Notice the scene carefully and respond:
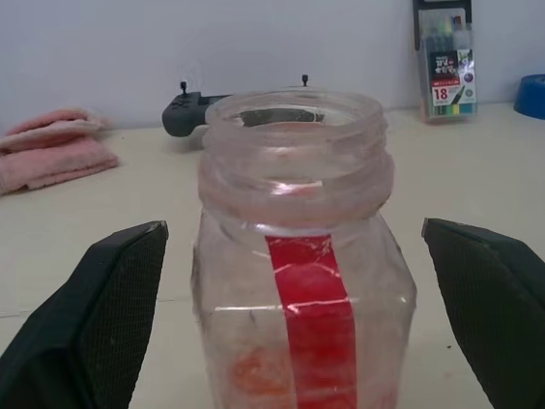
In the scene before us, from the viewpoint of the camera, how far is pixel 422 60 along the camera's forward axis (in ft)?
1.816

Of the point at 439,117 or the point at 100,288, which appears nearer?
the point at 100,288

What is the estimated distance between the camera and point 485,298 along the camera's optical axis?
0.247 ft

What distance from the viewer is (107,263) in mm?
70

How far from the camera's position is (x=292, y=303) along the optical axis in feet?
0.263

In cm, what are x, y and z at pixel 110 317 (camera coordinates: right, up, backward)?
(-2.8, -2.0, -6.6)

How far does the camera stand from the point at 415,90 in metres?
0.622

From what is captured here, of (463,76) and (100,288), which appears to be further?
(463,76)

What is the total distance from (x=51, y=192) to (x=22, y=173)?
4.0 centimetres

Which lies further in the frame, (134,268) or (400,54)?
(400,54)

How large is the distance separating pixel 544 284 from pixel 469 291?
0.060ft

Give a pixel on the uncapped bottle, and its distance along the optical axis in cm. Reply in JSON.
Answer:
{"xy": [300, 285], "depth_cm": 8.5}

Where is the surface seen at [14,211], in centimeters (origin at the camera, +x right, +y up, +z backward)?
(-25.9, -0.7, -37.8)

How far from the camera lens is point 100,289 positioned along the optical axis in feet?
0.211

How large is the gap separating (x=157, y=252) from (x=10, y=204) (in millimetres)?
384

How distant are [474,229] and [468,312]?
0.018 meters

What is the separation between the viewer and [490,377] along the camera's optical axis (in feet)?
0.244

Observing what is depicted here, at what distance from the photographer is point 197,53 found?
555 millimetres
